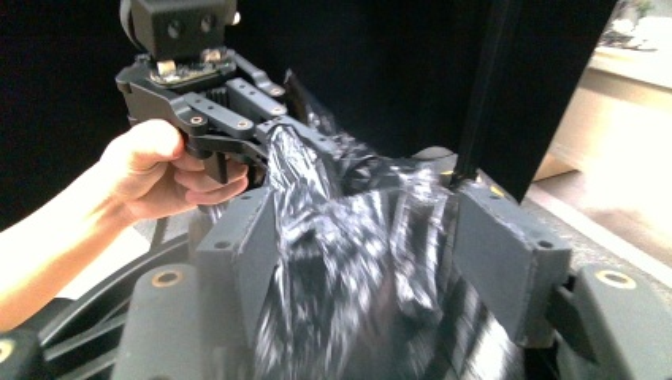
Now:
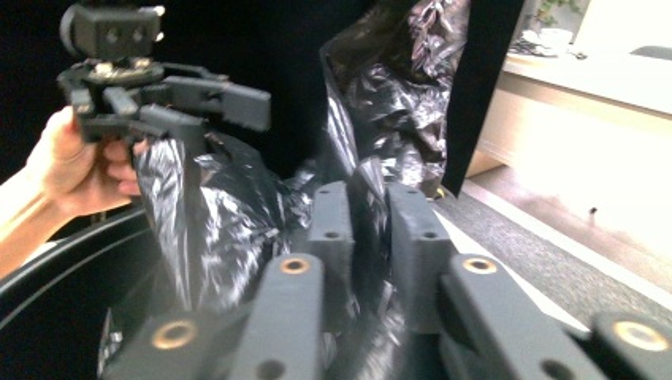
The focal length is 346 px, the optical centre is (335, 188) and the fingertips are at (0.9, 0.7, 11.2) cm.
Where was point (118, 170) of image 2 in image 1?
[186, 178]
